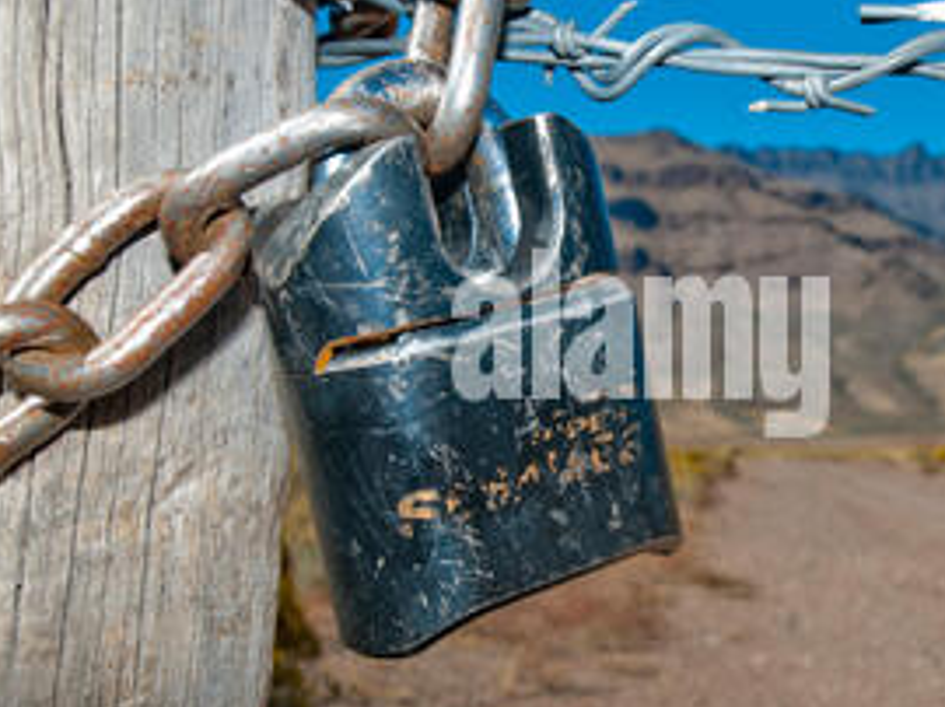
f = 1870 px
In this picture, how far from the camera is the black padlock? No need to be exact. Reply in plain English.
Around 35 centimeters.
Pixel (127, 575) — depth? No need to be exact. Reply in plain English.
Approximately 35 centimeters.
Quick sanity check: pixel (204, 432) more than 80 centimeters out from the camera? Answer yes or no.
No
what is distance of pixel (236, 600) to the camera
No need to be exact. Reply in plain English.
It's about 35 centimeters away.
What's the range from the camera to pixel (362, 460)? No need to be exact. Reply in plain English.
Pixel (362, 460) sits about 35 centimeters away.
